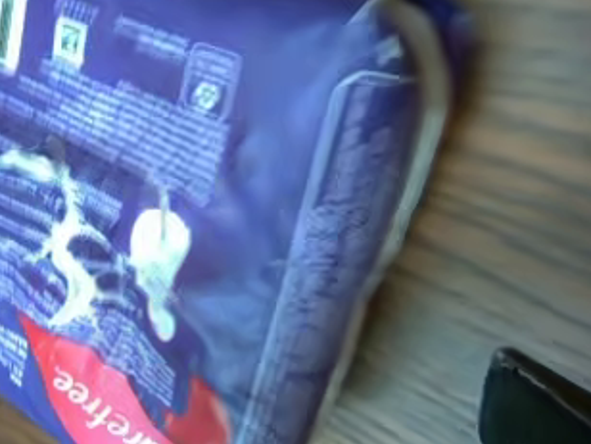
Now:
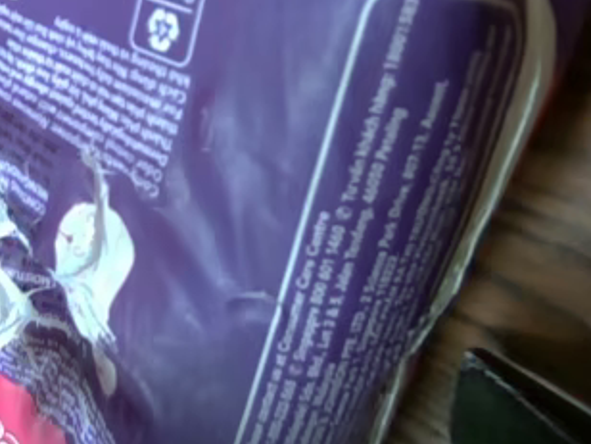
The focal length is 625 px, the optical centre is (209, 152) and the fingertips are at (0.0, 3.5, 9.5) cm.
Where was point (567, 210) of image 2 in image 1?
[462, 191]
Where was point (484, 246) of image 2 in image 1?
[414, 220]
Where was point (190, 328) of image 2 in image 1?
[235, 287]
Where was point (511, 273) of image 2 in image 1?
[430, 235]
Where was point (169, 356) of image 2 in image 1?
[220, 307]
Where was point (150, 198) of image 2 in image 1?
[204, 204]
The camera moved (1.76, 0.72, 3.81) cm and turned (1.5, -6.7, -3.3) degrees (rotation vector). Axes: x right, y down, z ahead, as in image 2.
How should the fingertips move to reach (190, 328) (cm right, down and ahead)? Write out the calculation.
In image 1: (235, 287)
Lens distortion: small
With the camera's turn undone = (235, 287) rotated by (-1.5, 6.7, 3.3) degrees = (301, 309)
Shift in x = 301 − 190 = 111 px
Pixels from centre = 301 − 209 = 92 px
Depth = (focal length × move right − pixels from centre × move ahead) ÷ shift = (625 × 1.76 − 92 × 3.81) ÷ 111 = (1100 − 350.52) ÷ 111 = 749.48 ÷ 111 = 6.8 cm
Right of the camera = (x − centre x) × depth ÷ focal length = (190 − 209) × 6.8 ÷ 625 = -0.2 cm
Down from the camera = (y − centre y) × depth ÷ focal length = (328 − 152) × 6.8 ÷ 625 = 1.9 cm
From the fingertips = (right, down, depth) − fingertips = (-0.2, 1.9, 6.8) − (0.0, 3.5, 9.5) = (-0.2, -1.6, -2.7) cm
If I closed now, would that point be between the fingertips? no
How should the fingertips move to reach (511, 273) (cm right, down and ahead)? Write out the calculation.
In image 1: (430, 235)
Lens distortion: small
With the camera's turn undone = (430, 235) rotated by (-1.5, 6.7, 3.3) degrees = (511, 272)
Shift in y = 272 − 273 = -1 px, too small to triangulate
Estimated depth ≈ 10.1 cm
Right of the camera = (x − centre x) × depth ÷ focal length = (511 − 209) × 10.1 ÷ 625 = 4.9 cm
Down from the camera = (y − centre y) × depth ÷ focal length = (273 − 152) × 10.1 ÷ 625 = 2.0 cm
From the fingertips = (right, down, depth) − fingertips = (4.9, 2.0, 10.1) − (0.0, 3.5, 9.5) = (4.9, -1.5, 0.6) cm
If I closed now, would that point be between the fingertips? maybe
